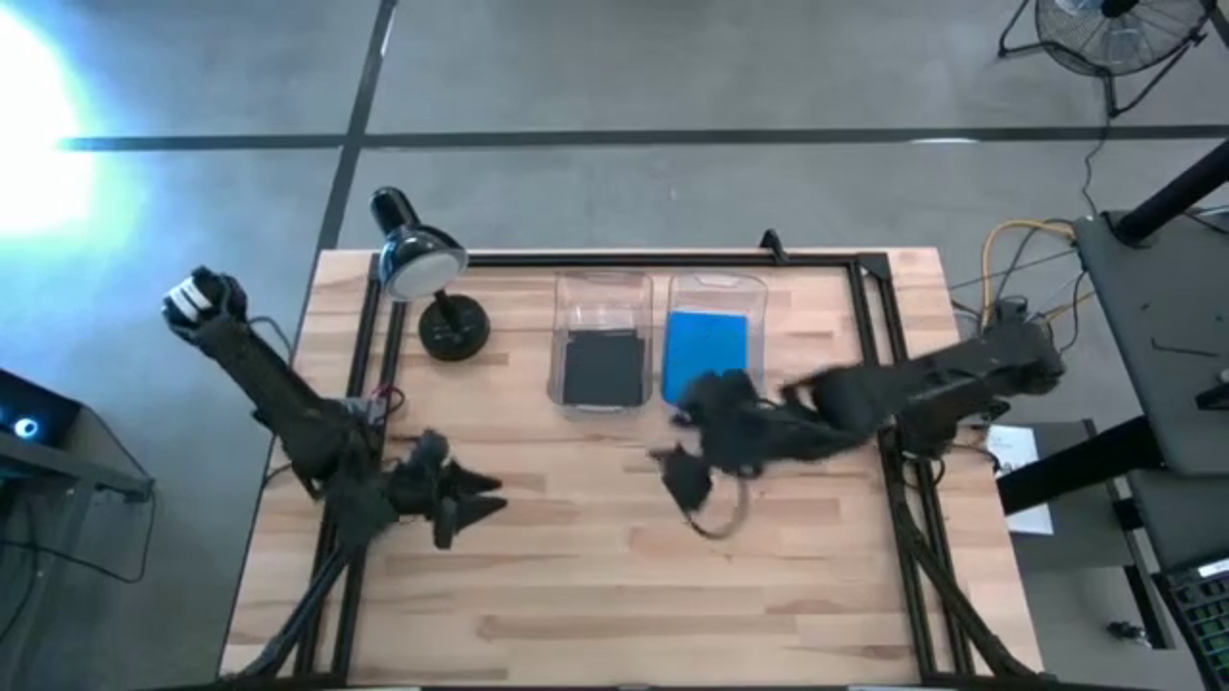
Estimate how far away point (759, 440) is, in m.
0.575
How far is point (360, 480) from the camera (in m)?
0.730
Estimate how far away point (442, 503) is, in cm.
73.4
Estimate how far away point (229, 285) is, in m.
0.756
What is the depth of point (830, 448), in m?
0.584
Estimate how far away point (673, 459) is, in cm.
68.2
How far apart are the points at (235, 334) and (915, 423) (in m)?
0.906
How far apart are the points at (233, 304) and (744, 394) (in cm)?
63.2
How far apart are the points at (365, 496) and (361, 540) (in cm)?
4.9
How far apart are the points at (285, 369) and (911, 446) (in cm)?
90.3
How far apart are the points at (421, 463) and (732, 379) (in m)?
0.402
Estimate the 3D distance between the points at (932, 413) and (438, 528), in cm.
68.0
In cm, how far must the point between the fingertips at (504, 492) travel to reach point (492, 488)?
2.5
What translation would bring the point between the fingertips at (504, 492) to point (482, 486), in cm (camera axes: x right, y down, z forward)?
-3.2, -0.5, 1.2
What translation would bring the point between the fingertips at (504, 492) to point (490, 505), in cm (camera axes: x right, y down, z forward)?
-1.1, 0.9, -3.8
